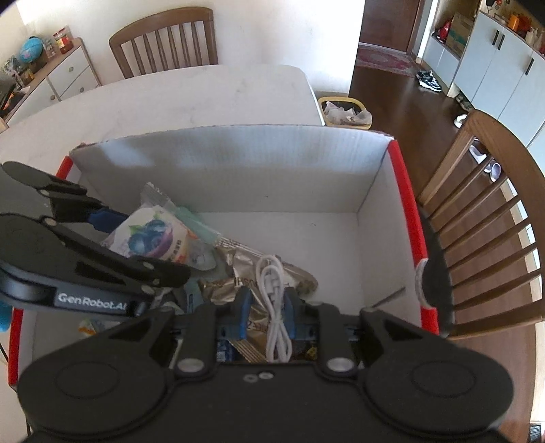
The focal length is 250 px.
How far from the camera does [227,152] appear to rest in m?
0.185

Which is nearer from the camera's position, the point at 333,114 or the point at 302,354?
the point at 302,354

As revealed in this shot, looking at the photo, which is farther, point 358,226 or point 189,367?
point 358,226

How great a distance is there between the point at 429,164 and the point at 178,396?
65.17 inches

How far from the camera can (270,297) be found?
0.150 meters

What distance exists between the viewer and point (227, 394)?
4.7 centimetres

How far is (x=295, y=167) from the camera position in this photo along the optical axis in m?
0.196

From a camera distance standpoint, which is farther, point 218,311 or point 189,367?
point 218,311

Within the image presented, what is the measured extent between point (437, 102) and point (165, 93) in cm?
221.7

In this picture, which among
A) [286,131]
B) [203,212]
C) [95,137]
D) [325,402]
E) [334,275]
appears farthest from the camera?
[95,137]

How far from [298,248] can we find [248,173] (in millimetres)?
84

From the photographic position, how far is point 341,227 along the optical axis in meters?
0.245

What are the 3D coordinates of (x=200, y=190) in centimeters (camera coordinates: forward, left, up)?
(22.6, 6.1, 3.9)

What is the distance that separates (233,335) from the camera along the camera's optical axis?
95 millimetres

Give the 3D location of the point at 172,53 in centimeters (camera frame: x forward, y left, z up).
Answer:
(85.5, 42.0, 79.3)

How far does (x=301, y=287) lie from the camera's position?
0.195 metres

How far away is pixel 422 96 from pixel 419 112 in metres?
0.308

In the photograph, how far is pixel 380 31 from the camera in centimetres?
183.0

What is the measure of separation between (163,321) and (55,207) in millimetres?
125

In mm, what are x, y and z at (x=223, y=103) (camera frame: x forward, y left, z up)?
(349, 67, 198)

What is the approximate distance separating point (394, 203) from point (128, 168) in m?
0.215

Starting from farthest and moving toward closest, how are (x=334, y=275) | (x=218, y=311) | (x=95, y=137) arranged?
(x=95, y=137) → (x=334, y=275) → (x=218, y=311)

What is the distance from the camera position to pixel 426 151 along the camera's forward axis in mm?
1323
